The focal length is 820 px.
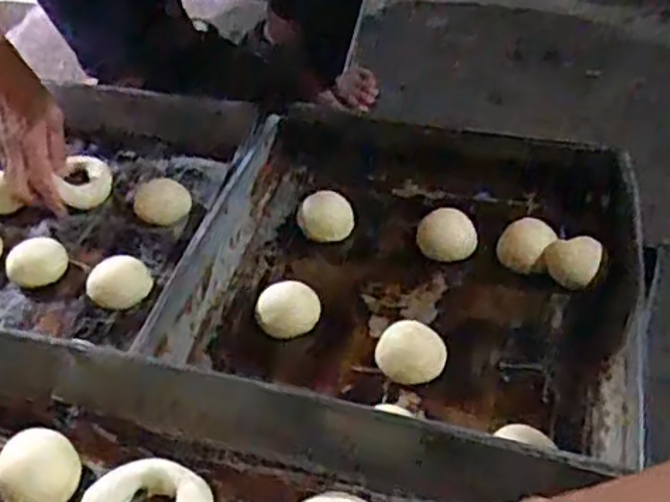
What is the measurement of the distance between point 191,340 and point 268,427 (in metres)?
0.192

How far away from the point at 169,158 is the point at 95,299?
23.9 centimetres

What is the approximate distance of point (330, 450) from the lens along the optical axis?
0.553 meters

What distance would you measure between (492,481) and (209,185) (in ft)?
1.825

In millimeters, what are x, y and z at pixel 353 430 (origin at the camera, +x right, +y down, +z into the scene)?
(12, 117, 532)

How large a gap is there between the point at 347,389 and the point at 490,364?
0.123m

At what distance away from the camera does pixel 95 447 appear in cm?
60.0

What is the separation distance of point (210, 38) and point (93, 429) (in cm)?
77.0

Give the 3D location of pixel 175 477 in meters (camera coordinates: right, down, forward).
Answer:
(-0.108, 0.154, 0.551)

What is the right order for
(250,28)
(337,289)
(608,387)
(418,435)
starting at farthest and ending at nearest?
(250,28), (337,289), (608,387), (418,435)

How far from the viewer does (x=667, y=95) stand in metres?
1.103

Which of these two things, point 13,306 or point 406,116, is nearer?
point 13,306

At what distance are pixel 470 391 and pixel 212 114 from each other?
440 mm

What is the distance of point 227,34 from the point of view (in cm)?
124.8

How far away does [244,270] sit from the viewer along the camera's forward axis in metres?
0.801

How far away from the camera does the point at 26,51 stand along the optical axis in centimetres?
131.7

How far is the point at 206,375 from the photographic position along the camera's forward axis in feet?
1.795

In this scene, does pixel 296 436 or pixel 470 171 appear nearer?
pixel 296 436

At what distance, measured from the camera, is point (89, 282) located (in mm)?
781

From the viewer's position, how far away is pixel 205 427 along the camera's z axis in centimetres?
58.0

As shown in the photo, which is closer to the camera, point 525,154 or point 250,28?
point 525,154

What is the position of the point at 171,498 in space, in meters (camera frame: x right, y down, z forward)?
(-0.111, 0.168, 0.549)

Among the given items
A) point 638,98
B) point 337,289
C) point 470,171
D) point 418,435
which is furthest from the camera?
point 638,98
